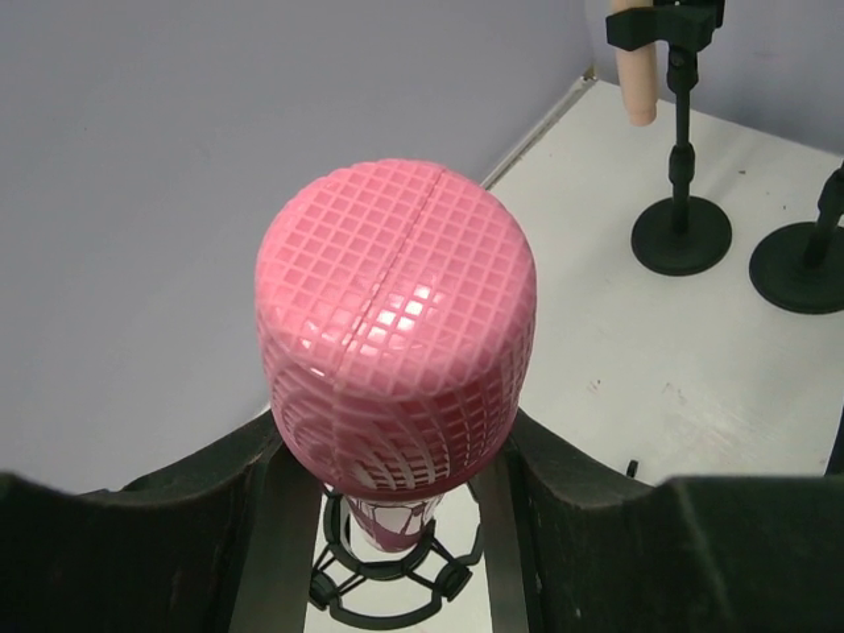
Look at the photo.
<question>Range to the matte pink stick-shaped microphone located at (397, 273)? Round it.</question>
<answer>Approx. 0.08 meters</answer>
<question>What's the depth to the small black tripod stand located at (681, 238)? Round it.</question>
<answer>Approx. 0.61 meters</answer>
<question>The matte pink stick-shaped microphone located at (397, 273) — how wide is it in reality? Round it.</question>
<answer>Approx. 0.05 meters</answer>
